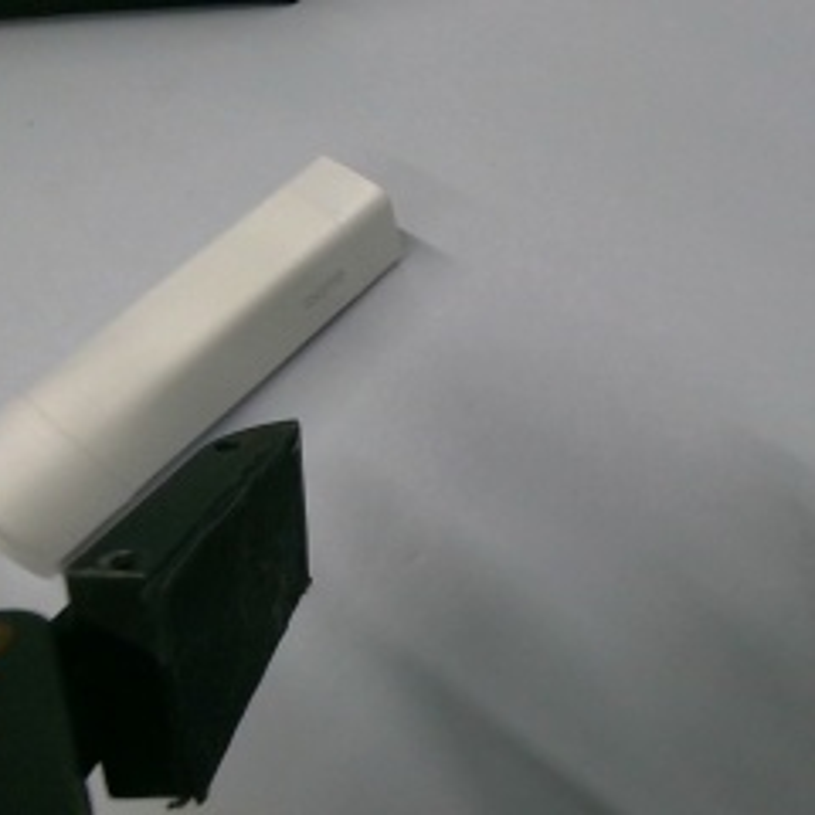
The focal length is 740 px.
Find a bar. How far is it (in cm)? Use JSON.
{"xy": [171, 365], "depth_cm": 12.4}
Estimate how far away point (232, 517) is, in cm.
7.4
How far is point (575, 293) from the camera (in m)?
0.15
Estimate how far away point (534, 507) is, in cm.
13.1
